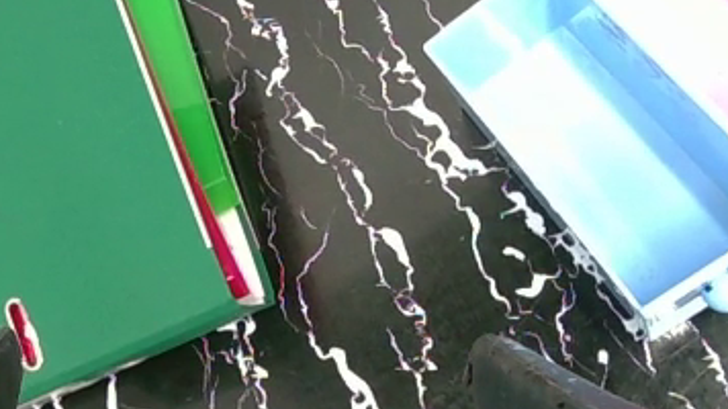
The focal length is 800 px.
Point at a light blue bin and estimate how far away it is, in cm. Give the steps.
Position in the image: (667, 207)
Endpoints: (545, 204), (686, 96)
Apparent size = sqrt((686 - 545)^2 + (204 - 96)^2) = 178 px
Physical size: about 7.9 cm
Distance = focal length * physical size / apparent size = 800 * 7.9 / 178 = 35.5 cm
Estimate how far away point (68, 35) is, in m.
0.439
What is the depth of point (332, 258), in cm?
46.1
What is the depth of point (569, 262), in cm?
40.6
